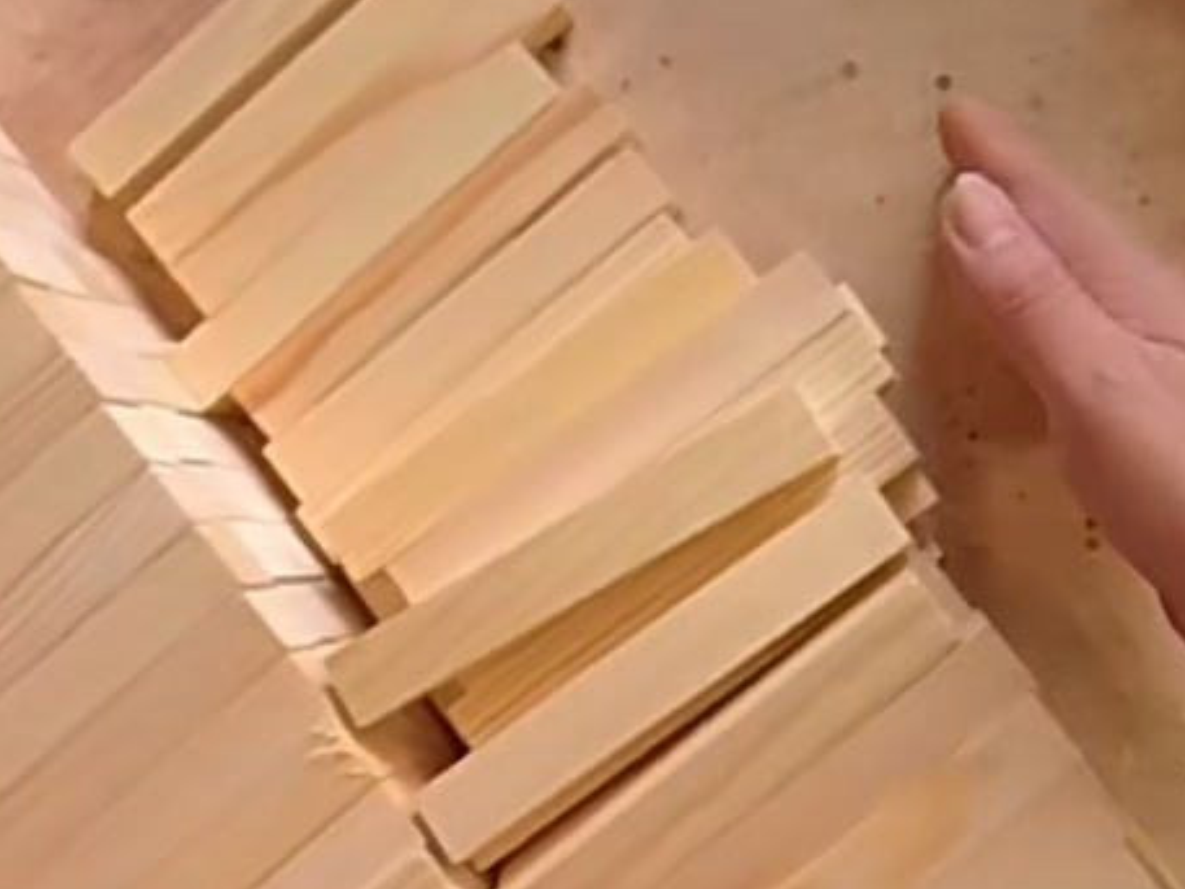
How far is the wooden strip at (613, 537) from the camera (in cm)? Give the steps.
Edges: (336, 698), (816, 421)
True size ~ 13.9 cm
Size in pixels = sqrt((816 - 336)**2 + (698 - 421)**2) = 554 px
Focal length ~ 1670 px
Depth = focal length * true size / size in pixels = 1670 * 13.9 / 554 = 41.9 cm
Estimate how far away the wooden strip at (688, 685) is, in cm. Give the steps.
Edges: (437, 842), (894, 508)
True size ~ 14.4 cm
Size in pixels = sqrt((894 - 437)**2 + (842 - 508)**2) = 566 px
Depth = focal length * true size / size in pixels = 1670 * 14.4 / 566 = 42.5 cm
